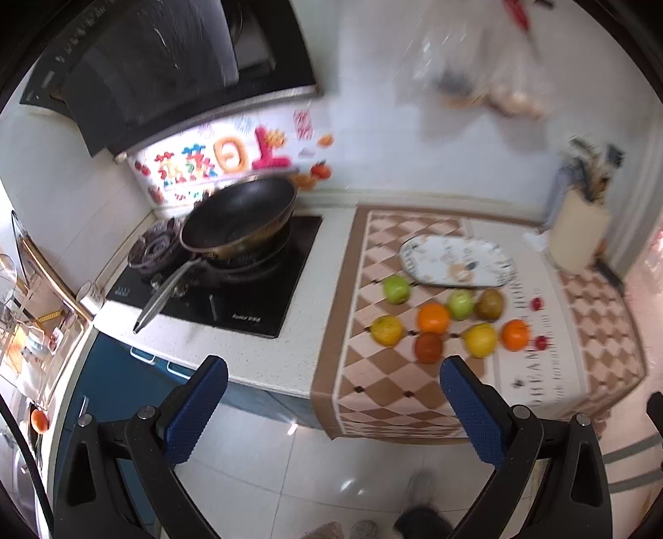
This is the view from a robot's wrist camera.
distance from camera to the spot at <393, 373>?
40.6 cm.
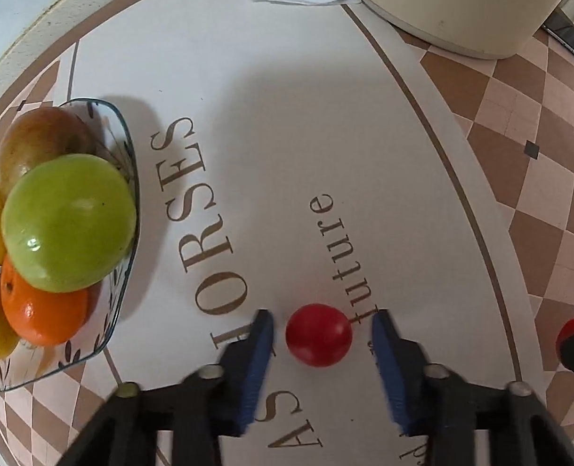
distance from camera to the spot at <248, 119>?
15.2 cm.
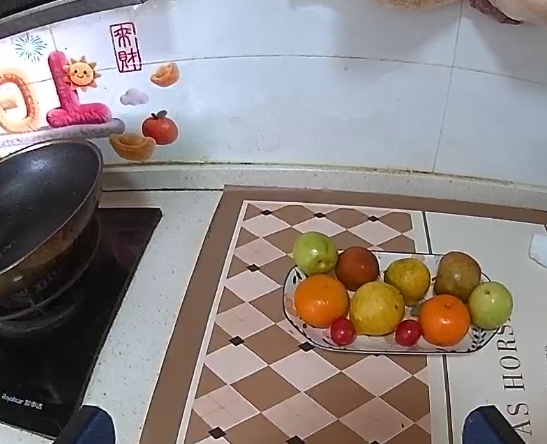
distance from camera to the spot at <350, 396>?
43.5 cm.
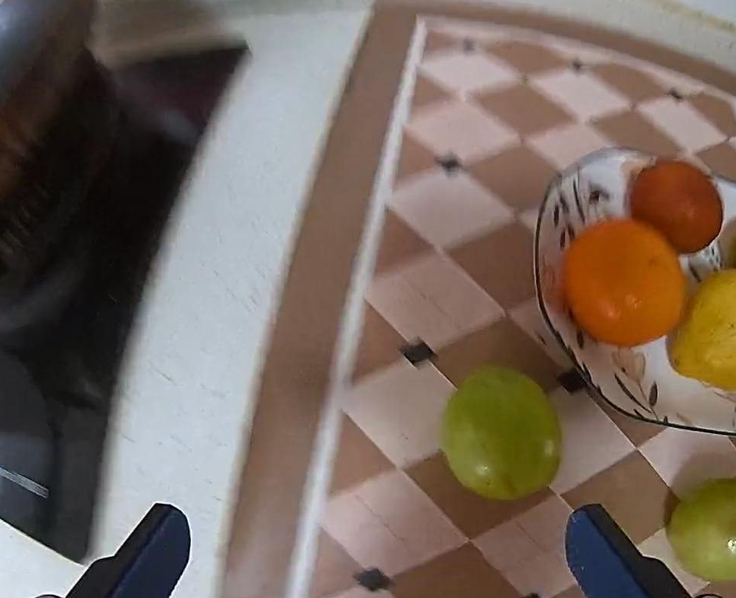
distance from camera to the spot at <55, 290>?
28.0 cm.
